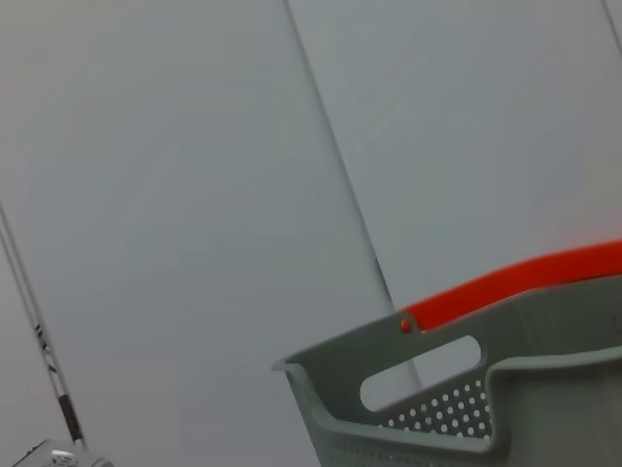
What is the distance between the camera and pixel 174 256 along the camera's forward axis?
0.87 meters

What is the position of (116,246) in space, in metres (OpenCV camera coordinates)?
(-0.194, 0.013, 0.846)

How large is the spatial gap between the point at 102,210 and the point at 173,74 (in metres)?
0.16

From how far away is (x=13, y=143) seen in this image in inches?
32.36

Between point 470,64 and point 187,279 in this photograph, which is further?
point 187,279

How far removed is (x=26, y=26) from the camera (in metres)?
0.84

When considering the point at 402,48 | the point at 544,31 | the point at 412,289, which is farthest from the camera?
the point at 412,289

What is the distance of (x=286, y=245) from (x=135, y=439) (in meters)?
0.25

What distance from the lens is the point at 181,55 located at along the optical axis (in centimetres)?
89.3

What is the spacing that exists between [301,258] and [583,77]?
37.3 cm

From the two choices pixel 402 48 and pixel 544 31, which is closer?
pixel 544 31

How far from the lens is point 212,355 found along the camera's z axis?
86.9 centimetres

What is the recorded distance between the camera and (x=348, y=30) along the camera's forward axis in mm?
871

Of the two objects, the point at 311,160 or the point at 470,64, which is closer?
the point at 470,64

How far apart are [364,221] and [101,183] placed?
28.9 centimetres

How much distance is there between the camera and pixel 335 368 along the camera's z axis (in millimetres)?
633

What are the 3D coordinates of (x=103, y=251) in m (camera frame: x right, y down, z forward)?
(-0.205, 0.018, 0.842)

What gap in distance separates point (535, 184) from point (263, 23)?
37.3cm

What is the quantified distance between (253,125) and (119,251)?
0.651ft

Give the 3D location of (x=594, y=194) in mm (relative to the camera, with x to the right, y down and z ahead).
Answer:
(215, -30, 663)

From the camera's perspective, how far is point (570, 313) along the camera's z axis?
67.5 centimetres

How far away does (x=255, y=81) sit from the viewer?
0.92 meters

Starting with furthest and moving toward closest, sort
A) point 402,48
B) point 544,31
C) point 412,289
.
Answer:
1. point 412,289
2. point 402,48
3. point 544,31
